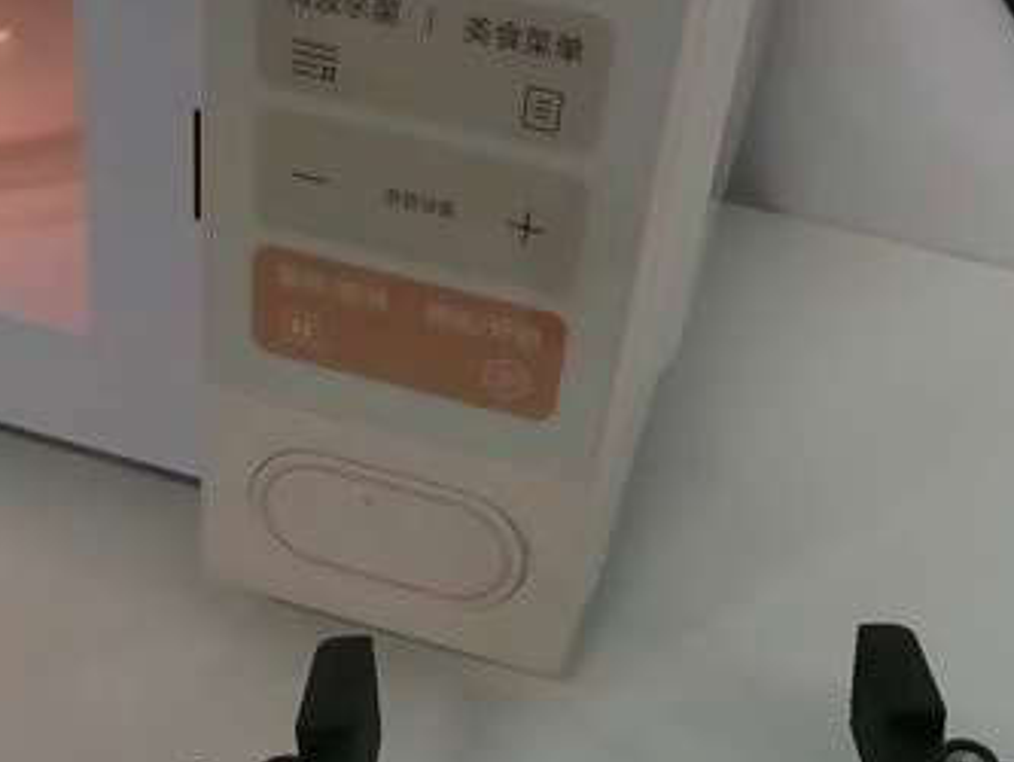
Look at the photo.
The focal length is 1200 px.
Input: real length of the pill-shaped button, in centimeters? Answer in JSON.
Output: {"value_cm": 5.7}
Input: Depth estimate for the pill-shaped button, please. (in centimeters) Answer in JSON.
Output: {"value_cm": 24.3}
